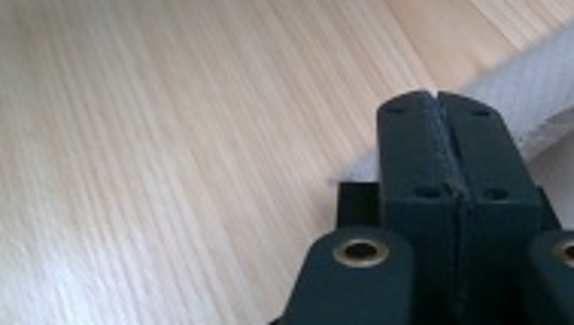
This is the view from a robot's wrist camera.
Tell me by how much the surface at (560,34) is farther from the camera than the surface at (372,287). Round it.
Answer:
approximately 10 cm
From this vantage point, how far off is the surface at (508,95)? Round it.
Answer:
approximately 15 cm
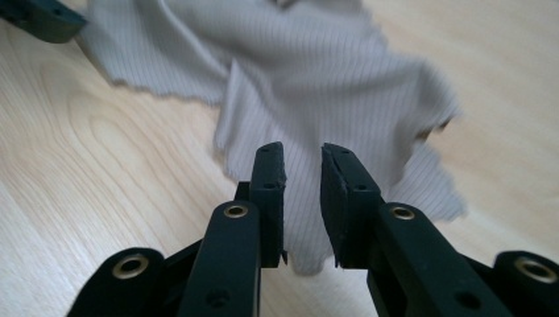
Tell me by how much the cloth at (317,73) is farther from the camera than the surface at (249,276). Round it.
Answer:
approximately 11 cm
From this vantage point, how far off is the surface at (322,114)? Round it.
Answer:
approximately 15 cm
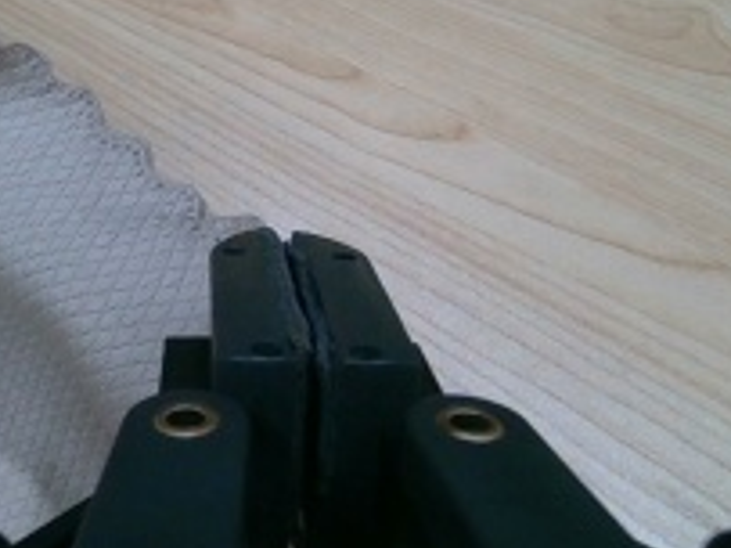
Tell me by how much the surface at (567,232) is farther from the camera than the surface at (228,387). Round it.
Answer:
approximately 11 cm
From this vantage point, how far off is the surface at (703,59)? Round it.
Answer:
approximately 23 cm
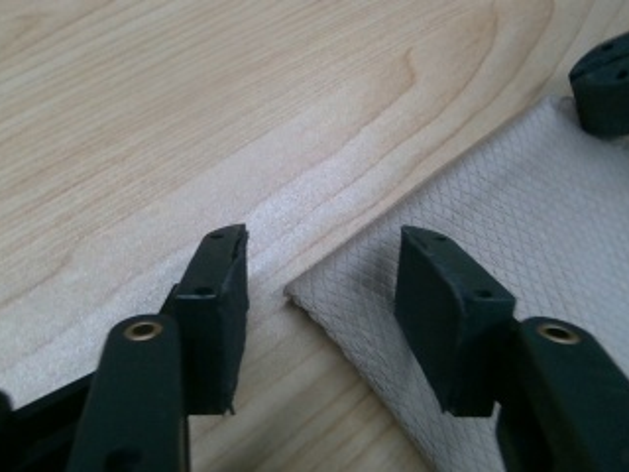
Tell me by how much the surface at (195,34) is farther from the camera than the cloth at (555,225). Round it.
Answer:
approximately 4 cm
From this vantage point, how far off is the surface at (22,113)? Round it.
Answer:
approximately 13 cm
